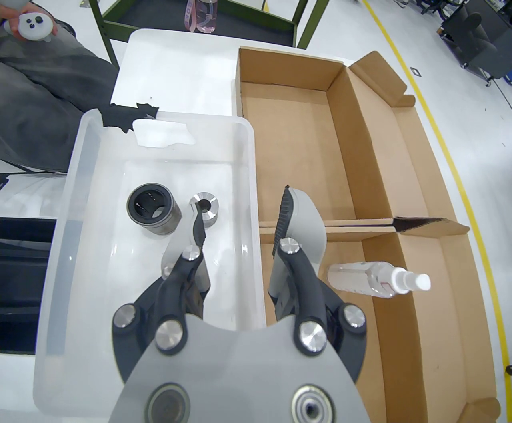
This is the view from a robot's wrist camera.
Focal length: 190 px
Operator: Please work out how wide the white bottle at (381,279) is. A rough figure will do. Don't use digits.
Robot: four centimetres
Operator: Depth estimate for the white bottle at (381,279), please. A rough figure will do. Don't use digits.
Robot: twenty centimetres
